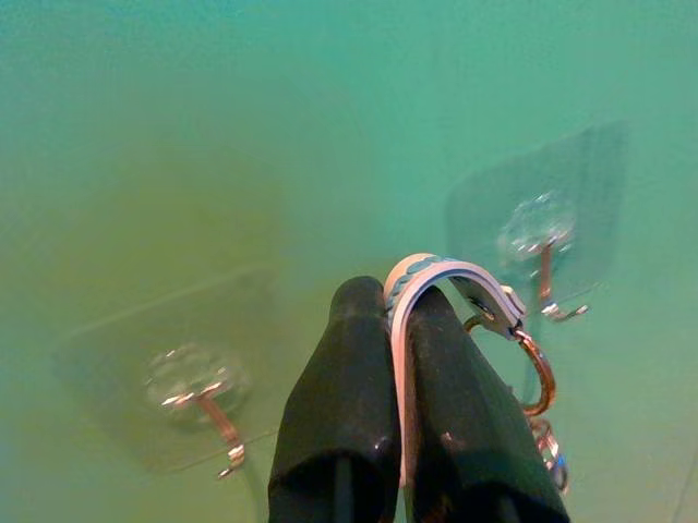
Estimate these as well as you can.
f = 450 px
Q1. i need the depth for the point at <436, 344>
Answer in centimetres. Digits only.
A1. 7.2

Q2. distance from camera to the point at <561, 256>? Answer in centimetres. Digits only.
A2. 12.4

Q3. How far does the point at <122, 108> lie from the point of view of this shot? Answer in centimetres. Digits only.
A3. 7.7

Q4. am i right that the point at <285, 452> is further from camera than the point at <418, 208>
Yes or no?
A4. No.

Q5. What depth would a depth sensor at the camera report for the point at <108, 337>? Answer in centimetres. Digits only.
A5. 10.1

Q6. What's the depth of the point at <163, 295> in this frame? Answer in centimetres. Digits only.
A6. 10.0

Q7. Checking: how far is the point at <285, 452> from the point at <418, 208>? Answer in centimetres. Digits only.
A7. 5.8

